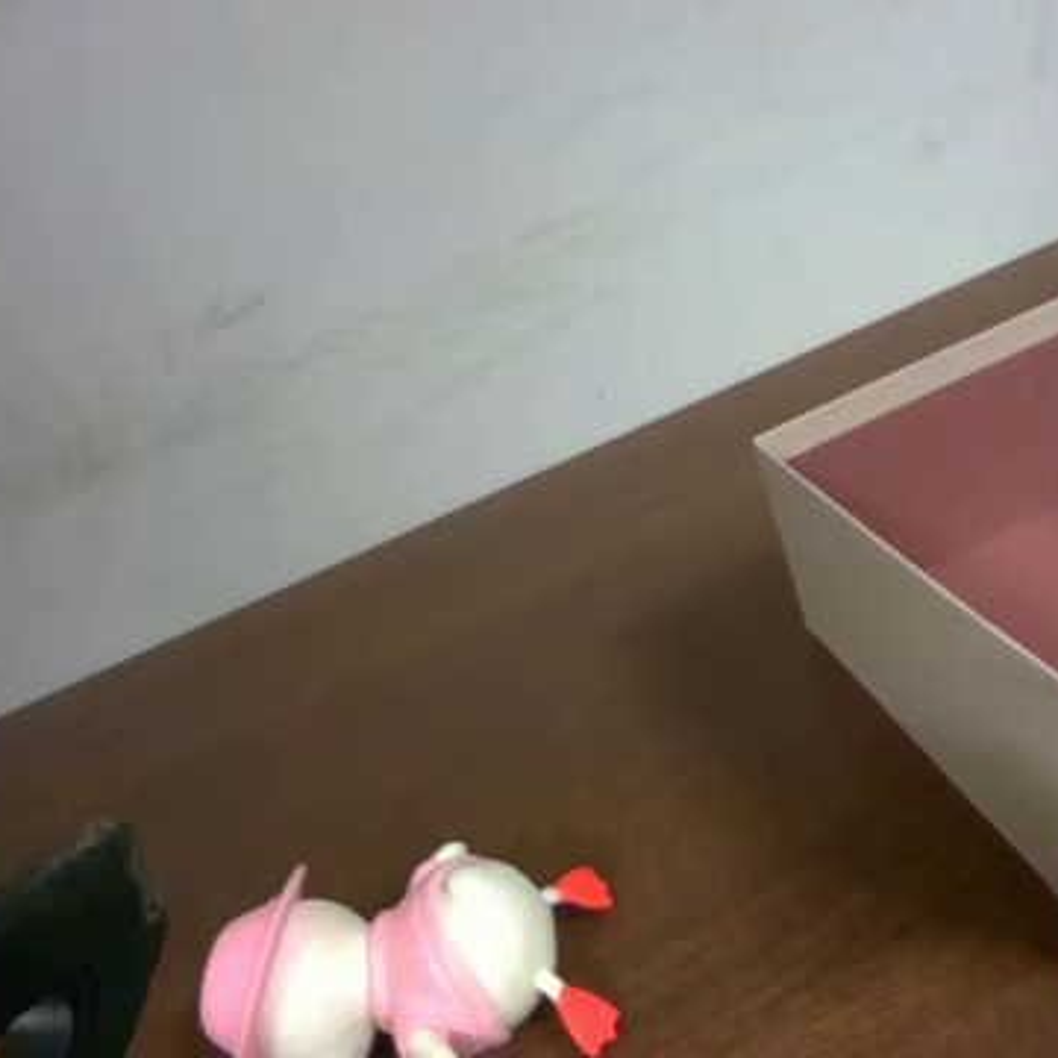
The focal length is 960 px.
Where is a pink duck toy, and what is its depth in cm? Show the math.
Location: (436, 974)
Endpoints: (213, 950), (553, 950)
Span in pixels = 553 − 213 = 340 px
Physical span ≈ 10.1 cm
Depth = focal length × physical span ÷ span in pixels = 960 × 10.1 ÷ 340 = 28.5 cm
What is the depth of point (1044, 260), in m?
0.666
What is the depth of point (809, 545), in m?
0.356
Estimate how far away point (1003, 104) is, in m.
0.635
